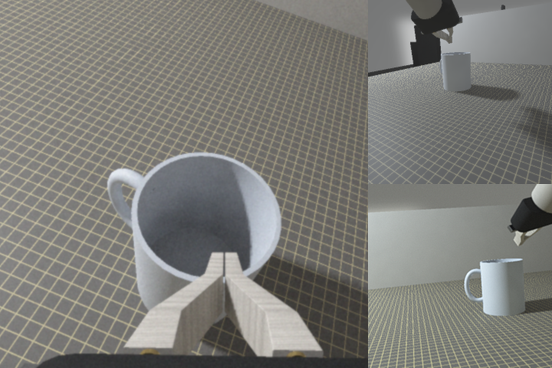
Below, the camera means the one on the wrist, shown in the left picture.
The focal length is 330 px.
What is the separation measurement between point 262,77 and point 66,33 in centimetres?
27.0

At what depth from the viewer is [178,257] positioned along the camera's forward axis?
283 mm

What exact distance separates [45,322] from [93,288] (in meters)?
0.037

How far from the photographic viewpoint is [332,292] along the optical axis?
278 millimetres

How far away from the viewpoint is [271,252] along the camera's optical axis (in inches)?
7.08

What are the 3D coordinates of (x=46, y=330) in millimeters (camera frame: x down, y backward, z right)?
(105, -249, -97)

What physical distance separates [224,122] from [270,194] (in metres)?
0.204

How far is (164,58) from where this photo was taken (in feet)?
1.483

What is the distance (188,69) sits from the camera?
44.4 cm

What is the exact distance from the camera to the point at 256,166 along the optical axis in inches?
13.97

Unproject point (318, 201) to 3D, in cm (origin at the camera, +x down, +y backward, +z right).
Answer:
(1.9, -33.4, 14.3)

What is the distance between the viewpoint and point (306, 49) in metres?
0.506

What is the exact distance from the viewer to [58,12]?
1.598ft

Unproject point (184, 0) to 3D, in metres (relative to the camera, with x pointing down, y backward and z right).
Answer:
(-0.306, -0.550, 0.002)

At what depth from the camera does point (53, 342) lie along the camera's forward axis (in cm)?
24.5
